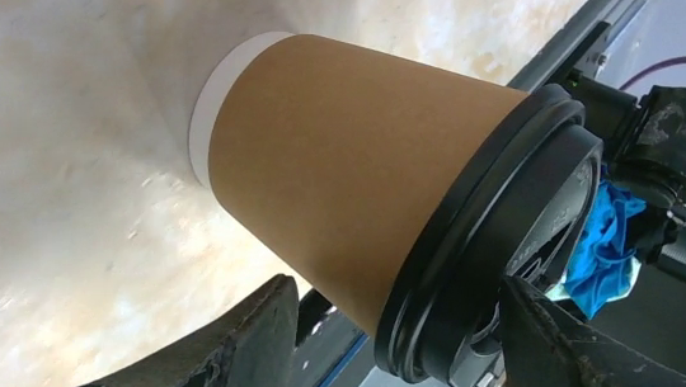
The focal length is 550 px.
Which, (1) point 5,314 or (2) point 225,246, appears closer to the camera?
(1) point 5,314

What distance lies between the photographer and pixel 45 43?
12.8 cm

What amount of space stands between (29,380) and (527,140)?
156mm

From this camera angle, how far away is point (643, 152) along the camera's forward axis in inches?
15.58

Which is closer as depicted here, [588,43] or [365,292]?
[365,292]

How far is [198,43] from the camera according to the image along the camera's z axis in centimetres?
16.0

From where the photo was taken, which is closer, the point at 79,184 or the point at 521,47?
the point at 79,184

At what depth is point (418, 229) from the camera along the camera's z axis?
0.397 feet

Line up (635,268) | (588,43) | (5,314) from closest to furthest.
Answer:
(5,314)
(588,43)
(635,268)

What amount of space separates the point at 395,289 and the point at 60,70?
92 millimetres

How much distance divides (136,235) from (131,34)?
0.202 ft

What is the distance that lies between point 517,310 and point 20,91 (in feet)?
0.39

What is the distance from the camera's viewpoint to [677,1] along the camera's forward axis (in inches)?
25.63

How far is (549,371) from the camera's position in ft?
0.31

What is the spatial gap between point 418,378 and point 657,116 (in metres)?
0.36

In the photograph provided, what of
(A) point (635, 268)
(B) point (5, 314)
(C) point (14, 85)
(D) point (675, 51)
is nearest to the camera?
(C) point (14, 85)

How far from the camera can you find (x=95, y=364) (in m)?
0.18

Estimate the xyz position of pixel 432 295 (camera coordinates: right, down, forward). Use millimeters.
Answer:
(20, 22, 119)

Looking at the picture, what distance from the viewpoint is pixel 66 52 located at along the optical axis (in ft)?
0.43

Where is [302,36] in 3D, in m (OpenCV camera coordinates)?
(-0.012, -0.049, 0.177)

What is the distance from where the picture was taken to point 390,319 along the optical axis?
123mm

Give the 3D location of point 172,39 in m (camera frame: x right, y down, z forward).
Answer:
(-0.045, -0.041, 0.152)
